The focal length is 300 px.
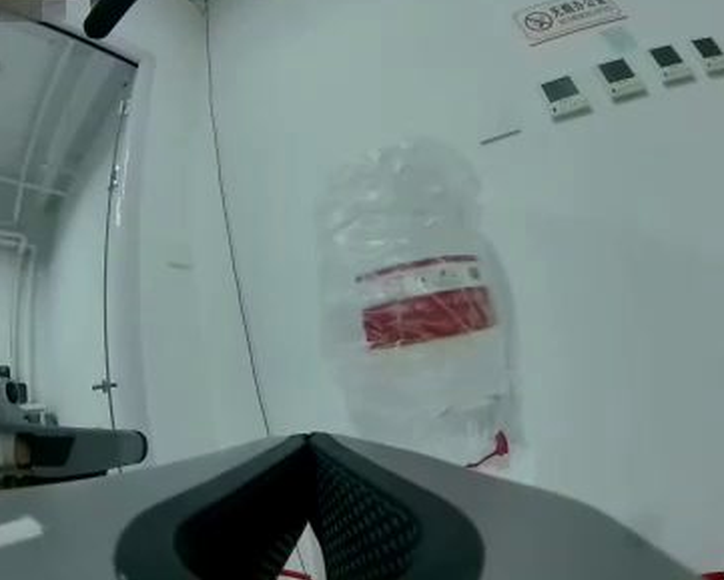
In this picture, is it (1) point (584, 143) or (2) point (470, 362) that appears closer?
(2) point (470, 362)

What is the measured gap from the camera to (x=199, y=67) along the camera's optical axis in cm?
113.2

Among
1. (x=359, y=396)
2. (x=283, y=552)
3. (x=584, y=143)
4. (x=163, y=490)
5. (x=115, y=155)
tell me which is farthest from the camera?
(x=115, y=155)

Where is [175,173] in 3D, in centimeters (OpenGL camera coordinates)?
(-69.2, 44.5, -96.6)

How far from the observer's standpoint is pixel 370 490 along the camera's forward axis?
7.3 centimetres

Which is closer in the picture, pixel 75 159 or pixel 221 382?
pixel 221 382

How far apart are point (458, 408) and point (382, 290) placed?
6.85 inches

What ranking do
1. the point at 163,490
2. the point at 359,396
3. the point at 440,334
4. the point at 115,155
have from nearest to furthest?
1. the point at 163,490
2. the point at 440,334
3. the point at 359,396
4. the point at 115,155

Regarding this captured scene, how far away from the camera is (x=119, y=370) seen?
0.672m

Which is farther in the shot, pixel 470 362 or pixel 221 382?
pixel 221 382

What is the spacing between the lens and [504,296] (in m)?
0.552

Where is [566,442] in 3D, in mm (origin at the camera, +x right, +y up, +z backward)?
(375, -270, -474)

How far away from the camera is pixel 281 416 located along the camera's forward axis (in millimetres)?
739

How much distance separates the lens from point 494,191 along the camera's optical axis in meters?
0.570

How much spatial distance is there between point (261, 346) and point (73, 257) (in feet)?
7.843

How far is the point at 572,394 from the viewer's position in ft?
1.579

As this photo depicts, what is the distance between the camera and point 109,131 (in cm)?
178.8

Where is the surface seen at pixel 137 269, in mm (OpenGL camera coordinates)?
(-690, 62, -783)

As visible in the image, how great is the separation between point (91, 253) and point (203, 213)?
1.441 meters

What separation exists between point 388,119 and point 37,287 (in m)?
4.554

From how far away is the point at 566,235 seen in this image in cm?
50.8

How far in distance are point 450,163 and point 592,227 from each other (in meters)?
0.327

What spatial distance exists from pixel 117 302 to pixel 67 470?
0.798 meters
